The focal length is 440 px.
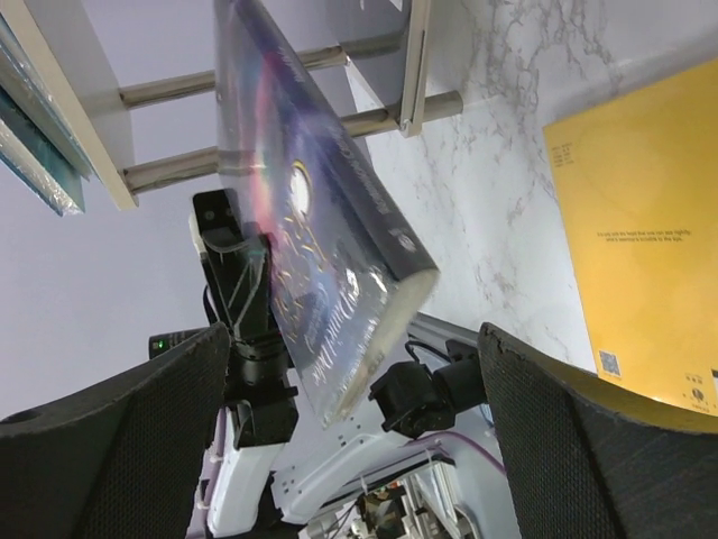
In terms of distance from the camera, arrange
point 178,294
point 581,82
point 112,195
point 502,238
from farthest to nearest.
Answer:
point 178,294
point 502,238
point 112,195
point 581,82

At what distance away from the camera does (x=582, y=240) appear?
32.9 cm

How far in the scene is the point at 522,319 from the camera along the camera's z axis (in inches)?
18.58

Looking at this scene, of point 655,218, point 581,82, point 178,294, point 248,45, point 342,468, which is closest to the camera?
point 248,45

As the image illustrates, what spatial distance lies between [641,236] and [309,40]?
746 millimetres

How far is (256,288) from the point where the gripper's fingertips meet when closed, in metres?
0.139

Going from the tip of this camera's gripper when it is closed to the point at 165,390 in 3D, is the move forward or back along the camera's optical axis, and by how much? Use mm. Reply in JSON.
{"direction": "back", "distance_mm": 51}

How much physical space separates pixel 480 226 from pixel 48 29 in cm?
41.6

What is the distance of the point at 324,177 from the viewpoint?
6.45 inches

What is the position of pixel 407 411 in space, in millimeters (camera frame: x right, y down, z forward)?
(60, 166, 514)

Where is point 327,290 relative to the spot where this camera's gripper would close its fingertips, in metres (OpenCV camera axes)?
(-0.011, -0.012, 0.037)

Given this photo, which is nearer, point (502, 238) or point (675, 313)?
point (675, 313)

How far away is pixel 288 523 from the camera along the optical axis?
56.2 centimetres

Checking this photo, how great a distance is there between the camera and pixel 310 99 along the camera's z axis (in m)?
0.179

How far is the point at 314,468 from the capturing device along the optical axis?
1.820ft

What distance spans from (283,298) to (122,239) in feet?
2.074

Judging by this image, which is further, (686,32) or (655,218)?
(655,218)

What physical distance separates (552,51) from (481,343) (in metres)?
0.272

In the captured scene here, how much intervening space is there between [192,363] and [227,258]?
21.4 cm

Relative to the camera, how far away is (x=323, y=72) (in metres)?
0.836

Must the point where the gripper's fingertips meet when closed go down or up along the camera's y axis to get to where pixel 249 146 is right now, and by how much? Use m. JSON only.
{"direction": "up", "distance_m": 0.093}

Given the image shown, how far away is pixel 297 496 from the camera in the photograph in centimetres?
55.0

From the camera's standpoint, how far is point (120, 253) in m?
0.764

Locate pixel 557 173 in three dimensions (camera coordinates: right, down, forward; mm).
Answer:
(153, -74, 332)

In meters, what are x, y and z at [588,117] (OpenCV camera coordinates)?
(0.154, -0.102, 0.288)

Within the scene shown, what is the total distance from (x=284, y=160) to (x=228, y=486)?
0.409m

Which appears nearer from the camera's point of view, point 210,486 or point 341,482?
point 210,486
